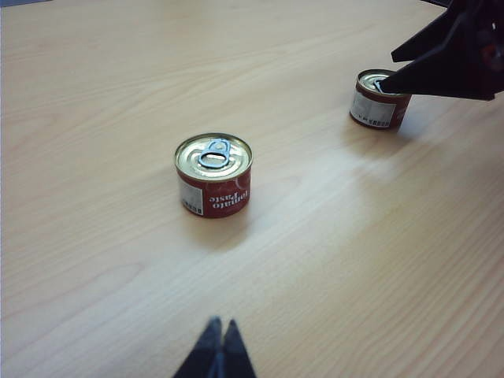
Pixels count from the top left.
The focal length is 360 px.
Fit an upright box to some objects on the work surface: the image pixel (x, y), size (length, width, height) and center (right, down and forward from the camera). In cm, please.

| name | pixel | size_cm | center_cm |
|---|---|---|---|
| red tomato paste can | [213, 169] | [5.1, 5.0, 3.9] | [-2.7, -0.7, 25.9] |

